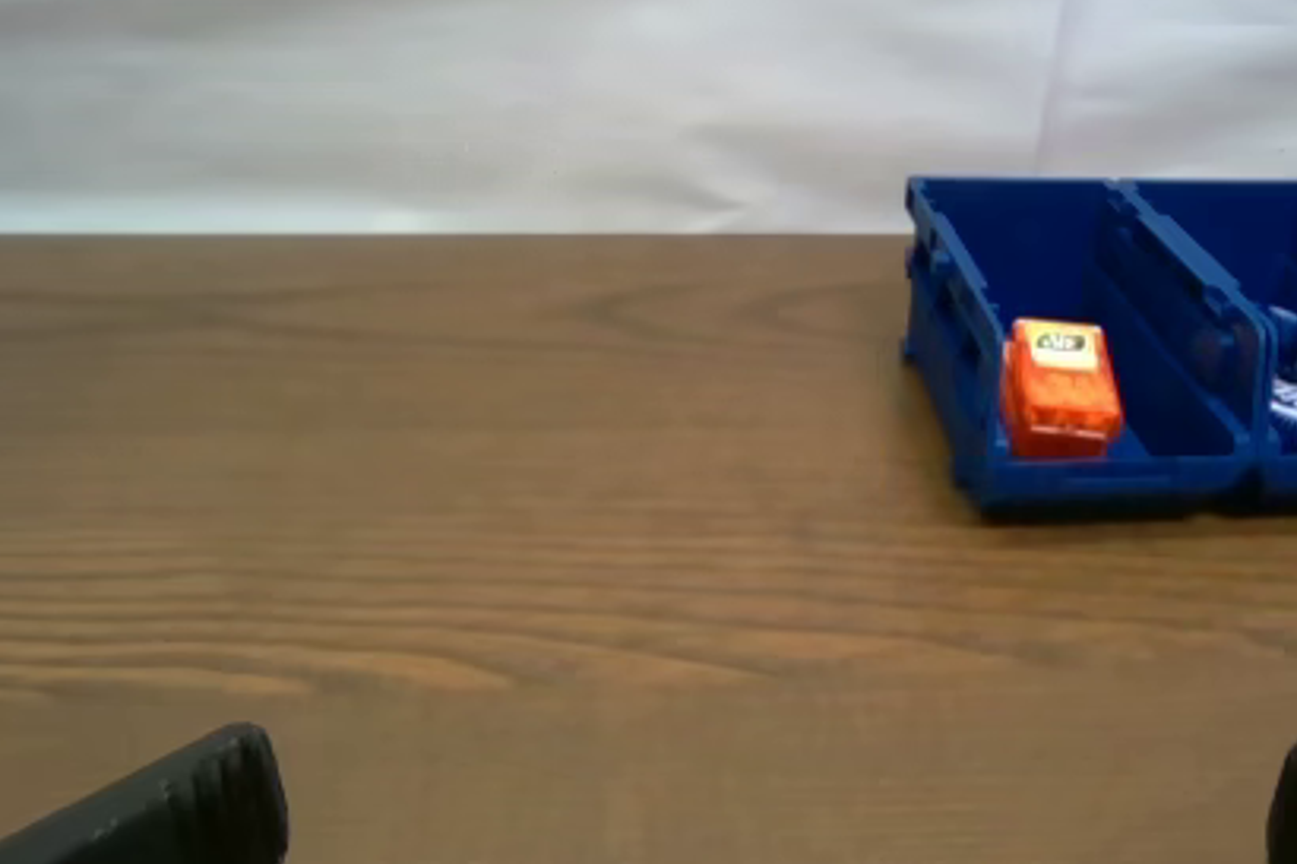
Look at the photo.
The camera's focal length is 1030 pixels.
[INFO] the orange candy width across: 4 cm
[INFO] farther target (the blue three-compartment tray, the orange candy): the blue three-compartment tray
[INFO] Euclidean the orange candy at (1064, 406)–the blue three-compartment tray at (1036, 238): 13 cm
